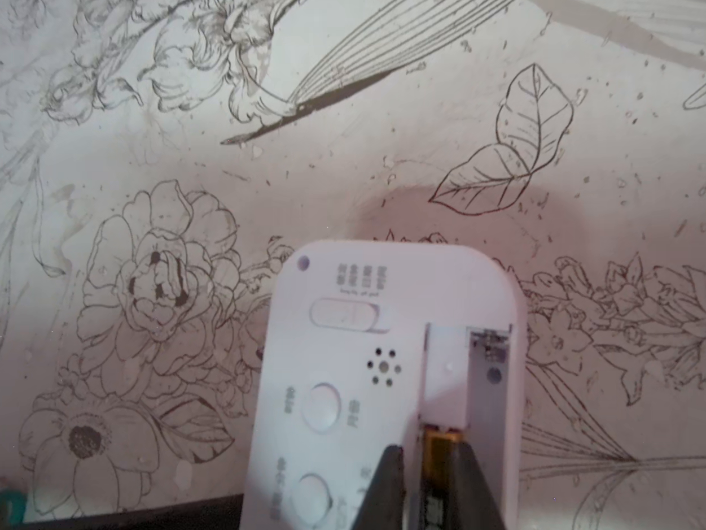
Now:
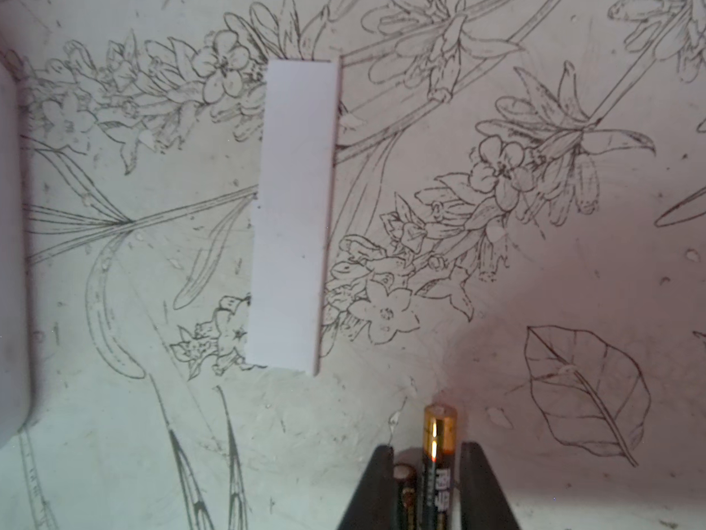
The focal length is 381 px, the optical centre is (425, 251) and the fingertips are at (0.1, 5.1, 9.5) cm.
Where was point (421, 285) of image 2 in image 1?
out of view
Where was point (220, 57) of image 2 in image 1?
out of view
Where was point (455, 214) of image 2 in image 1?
out of view
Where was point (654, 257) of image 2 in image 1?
out of view
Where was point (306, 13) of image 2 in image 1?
out of view
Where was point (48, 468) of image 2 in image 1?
out of view
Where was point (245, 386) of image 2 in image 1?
out of view
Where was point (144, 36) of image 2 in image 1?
[652, 261]
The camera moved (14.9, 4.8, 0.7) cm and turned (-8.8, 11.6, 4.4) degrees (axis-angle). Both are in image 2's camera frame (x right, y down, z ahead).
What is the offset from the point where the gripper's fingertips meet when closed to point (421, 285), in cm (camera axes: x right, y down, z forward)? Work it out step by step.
Same point in image 1: out of view, so can't triangulate
Depth ≈ 12.5 cm
Right of the camera = (x − centre x) × depth ÷ focal length = (421 − 425) × 12.5 ÷ 381 = -0.1 cm
Down from the camera = (y − centre y) × depth ÷ focal length = (285 − 251) × 12.5 ÷ 381 = 1.1 cm
Offset = (right, down, depth) − fingertips = (-0.1, 1.1, 12.5) − (0.1, 5.1, 9.5) = (-0.2, -4.0, 3.0) cm
Would the fingertips close on that exact spot? no
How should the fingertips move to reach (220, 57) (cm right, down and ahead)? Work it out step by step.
Same point in image 1: out of view, so can't triangulate
Depth ≈ 13.2 cm
Right of the camera ≈ -7.1 cm
Down from the camera ≈ -6.3 cm
Offset = (right, down, depth) − fingertips = (-7.1, -6.3, 13.2) − (0.1, 5.1, 9.5) = (-7.2, -11.4, 3.7) cm
Would the fingertips close on that exact spot? no
